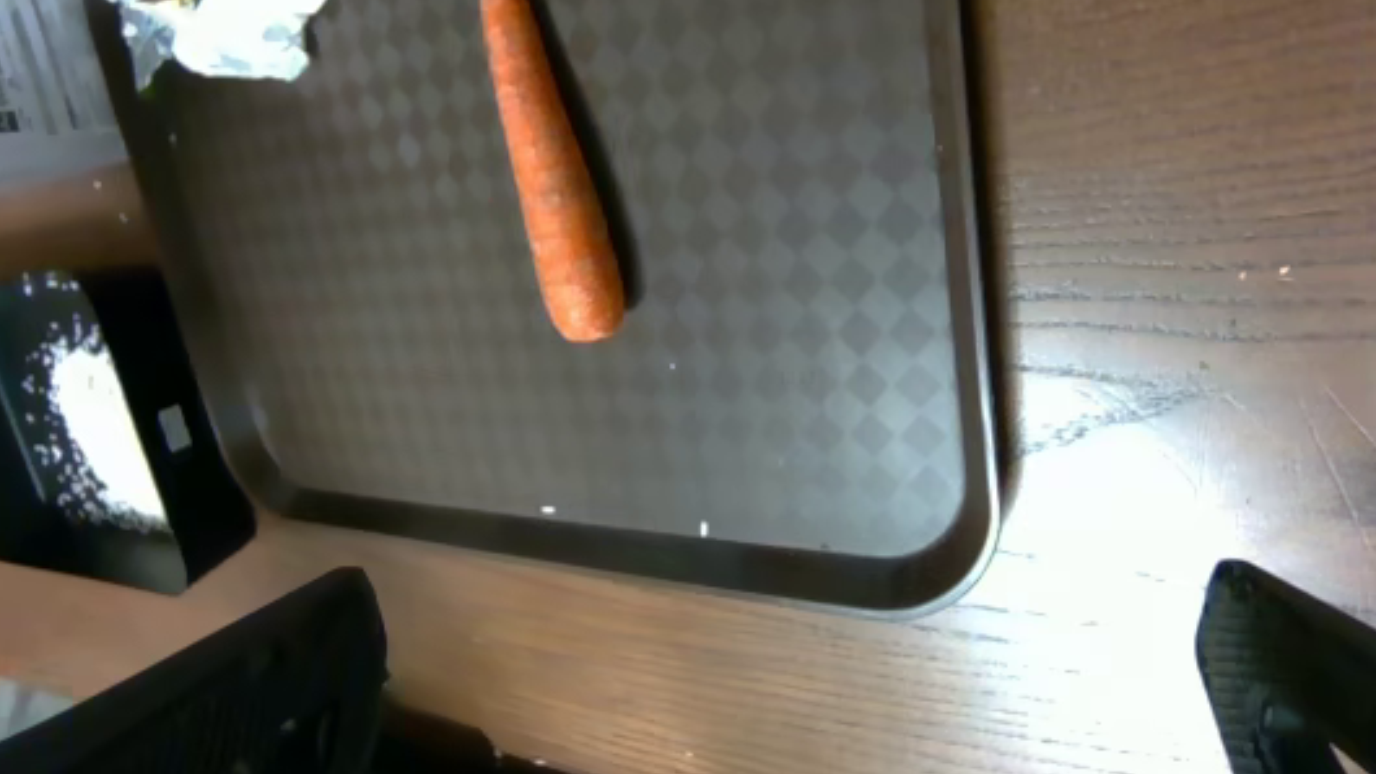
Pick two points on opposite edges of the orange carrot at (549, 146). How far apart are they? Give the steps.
Real size ≈ 2.4 cm
Edges: (510, 157), (575, 140)
Size in pixels = sqrt((575 - 510)^2 + (157 - 140)^2) = 67 px
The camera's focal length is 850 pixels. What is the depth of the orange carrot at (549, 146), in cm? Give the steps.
Depth = focal length * real size / size in pixels = 850 * 2.4 / 67 = 30.4 cm
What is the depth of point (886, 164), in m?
0.257
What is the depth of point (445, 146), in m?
0.334
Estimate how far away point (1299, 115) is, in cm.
20.9
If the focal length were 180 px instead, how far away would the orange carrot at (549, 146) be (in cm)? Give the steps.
Depth = focal length * real size / size in pixels = 180 * 2.4 / 67 = 6.4 cm
